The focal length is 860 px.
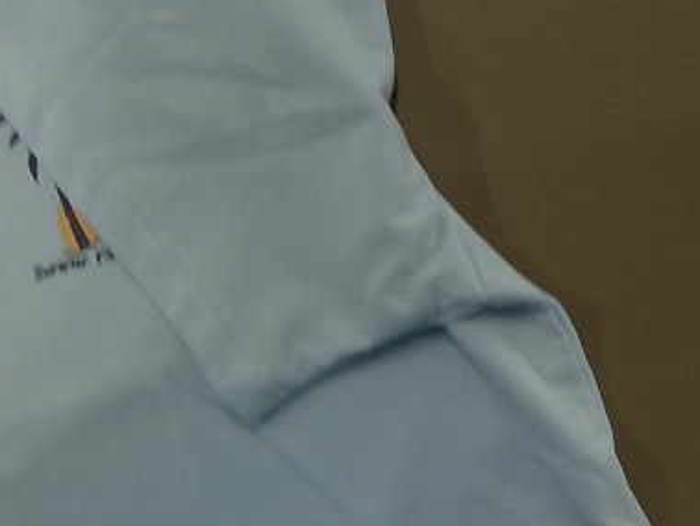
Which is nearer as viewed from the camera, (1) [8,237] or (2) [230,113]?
(2) [230,113]

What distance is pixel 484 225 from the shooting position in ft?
0.91

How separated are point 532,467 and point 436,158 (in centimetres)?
10.4

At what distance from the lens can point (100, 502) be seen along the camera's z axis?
318 millimetres

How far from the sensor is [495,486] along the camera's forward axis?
28.4 centimetres

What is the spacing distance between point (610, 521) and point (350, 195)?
5.21 inches

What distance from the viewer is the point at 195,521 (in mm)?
310

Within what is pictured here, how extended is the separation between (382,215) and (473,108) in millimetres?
46

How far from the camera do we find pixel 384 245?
0.28 metres

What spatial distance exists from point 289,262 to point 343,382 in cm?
4.5

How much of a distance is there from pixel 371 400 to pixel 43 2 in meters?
0.18

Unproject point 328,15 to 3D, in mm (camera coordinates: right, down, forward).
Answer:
(-7, -82, 280)

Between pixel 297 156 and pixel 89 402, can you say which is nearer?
pixel 297 156

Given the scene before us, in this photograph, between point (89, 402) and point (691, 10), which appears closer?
point (691, 10)

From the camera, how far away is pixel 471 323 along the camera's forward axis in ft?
0.92

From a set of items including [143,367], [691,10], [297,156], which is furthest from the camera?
[143,367]

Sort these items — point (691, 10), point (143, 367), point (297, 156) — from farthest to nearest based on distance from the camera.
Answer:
point (143, 367) > point (297, 156) > point (691, 10)

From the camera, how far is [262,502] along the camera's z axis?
0.30m

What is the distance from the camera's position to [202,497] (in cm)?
30.8

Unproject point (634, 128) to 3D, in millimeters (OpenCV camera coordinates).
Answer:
(87, -41, 262)

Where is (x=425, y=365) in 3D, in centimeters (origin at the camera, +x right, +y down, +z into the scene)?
(2.5, 3.4, 28.5)

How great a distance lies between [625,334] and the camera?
0.27 metres

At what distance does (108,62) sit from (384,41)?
3.89 inches
